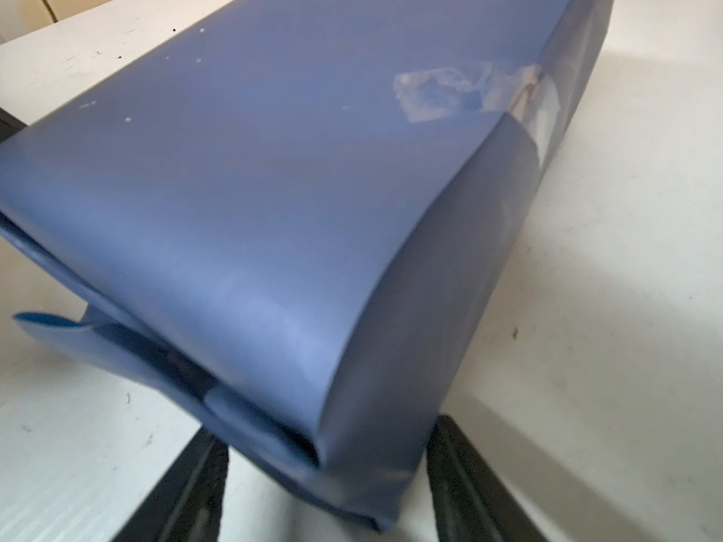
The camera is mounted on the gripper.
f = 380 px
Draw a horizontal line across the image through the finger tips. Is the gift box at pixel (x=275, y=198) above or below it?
above
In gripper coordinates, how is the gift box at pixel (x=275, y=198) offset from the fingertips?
left by 0.9 centimeters, up by 5.6 centimeters, forward by 1.0 centimeters
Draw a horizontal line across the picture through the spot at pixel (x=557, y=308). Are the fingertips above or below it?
below
